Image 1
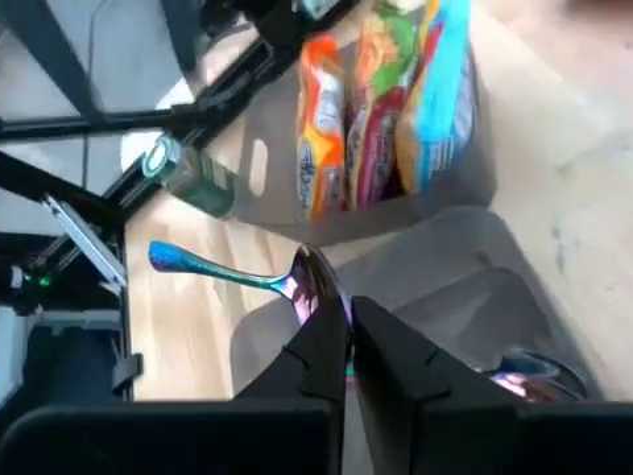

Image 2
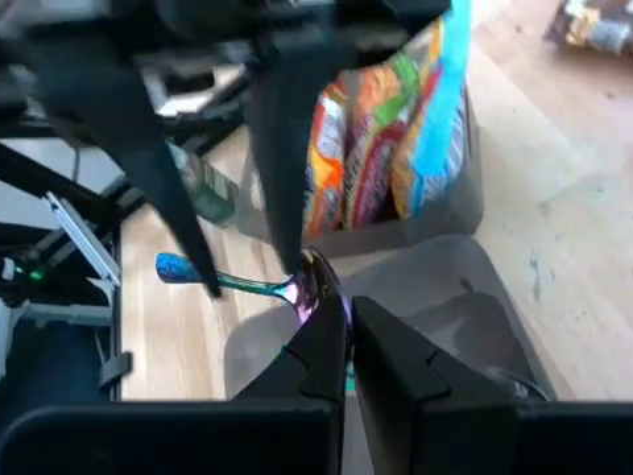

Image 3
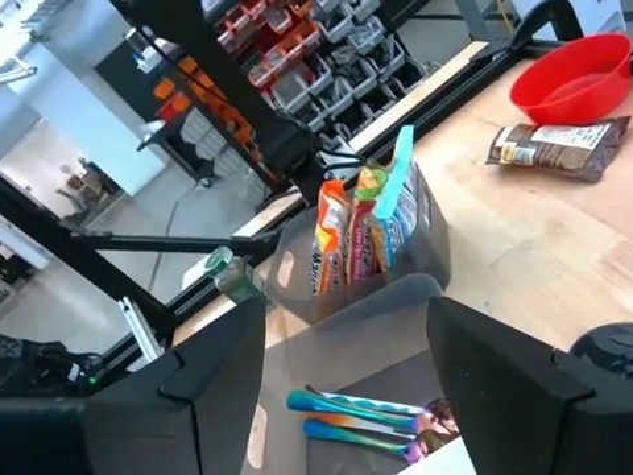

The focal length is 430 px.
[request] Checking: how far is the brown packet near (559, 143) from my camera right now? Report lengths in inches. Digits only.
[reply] 17.2
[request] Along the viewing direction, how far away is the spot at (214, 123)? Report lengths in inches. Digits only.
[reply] 104.6
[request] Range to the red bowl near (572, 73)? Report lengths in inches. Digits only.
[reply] 20.1
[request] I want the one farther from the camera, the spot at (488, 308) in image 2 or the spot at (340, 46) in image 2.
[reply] spot at (488, 308) in image 2
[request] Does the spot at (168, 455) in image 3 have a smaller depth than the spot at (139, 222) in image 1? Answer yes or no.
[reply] yes
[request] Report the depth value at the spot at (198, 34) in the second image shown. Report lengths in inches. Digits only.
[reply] 5.2
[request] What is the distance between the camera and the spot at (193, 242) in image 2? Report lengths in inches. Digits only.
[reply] 5.6
